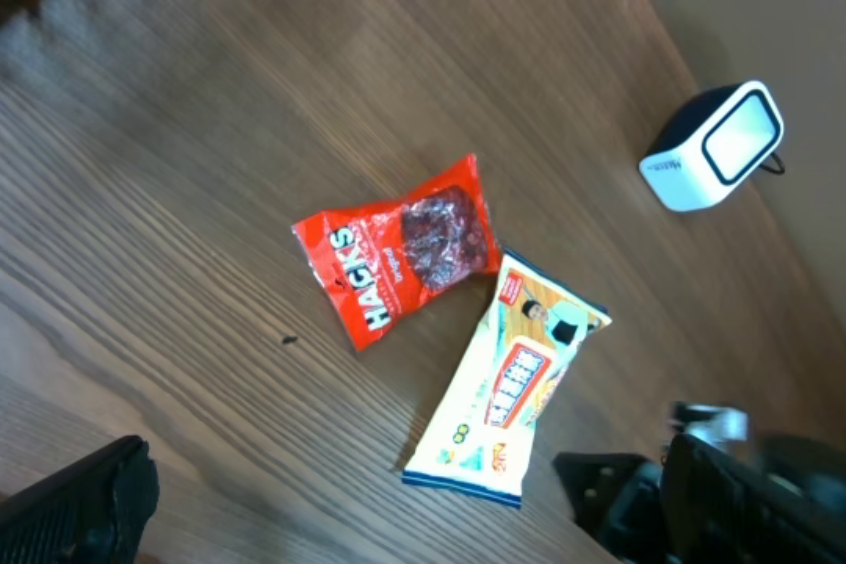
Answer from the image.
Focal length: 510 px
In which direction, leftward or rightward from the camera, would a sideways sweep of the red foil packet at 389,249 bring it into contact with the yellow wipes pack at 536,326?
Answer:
rightward
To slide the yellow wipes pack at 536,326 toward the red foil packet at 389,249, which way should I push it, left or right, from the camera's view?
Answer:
left
